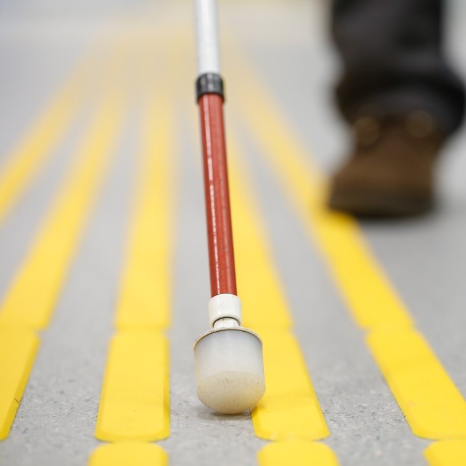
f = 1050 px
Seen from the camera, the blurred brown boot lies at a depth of 99.7 cm.
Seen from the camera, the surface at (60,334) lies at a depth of 71.2 cm.
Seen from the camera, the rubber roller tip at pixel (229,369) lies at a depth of 56.7 cm.
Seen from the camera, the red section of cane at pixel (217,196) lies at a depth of 62.2 cm.
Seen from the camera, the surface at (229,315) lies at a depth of 58.6 cm.
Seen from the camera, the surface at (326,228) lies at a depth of 99.7 cm.
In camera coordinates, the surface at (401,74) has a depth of 103.1 cm.
